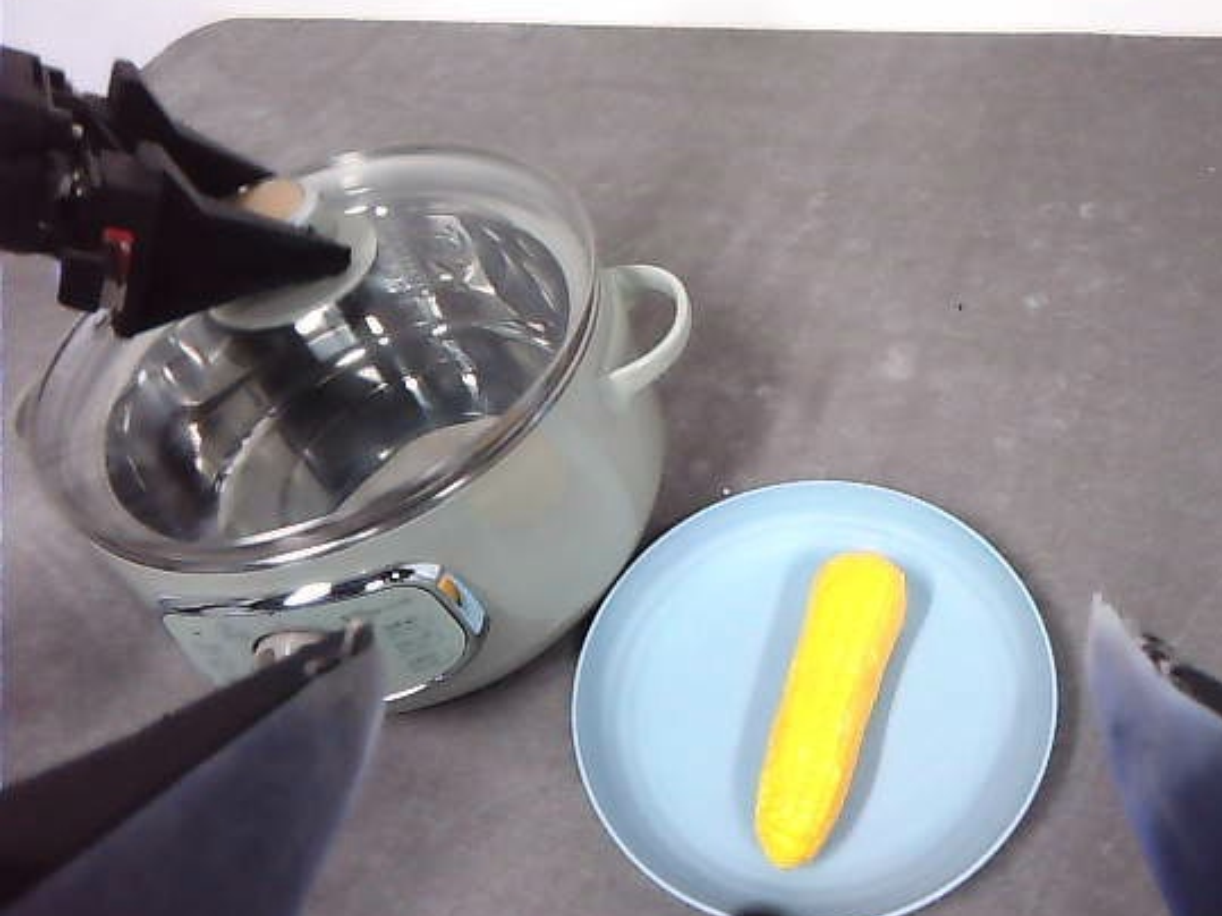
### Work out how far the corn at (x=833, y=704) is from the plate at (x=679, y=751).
It's about 7.6cm.

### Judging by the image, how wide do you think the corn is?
Something like 3.7cm.

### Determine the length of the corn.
Roughly 13.1cm at its longest.

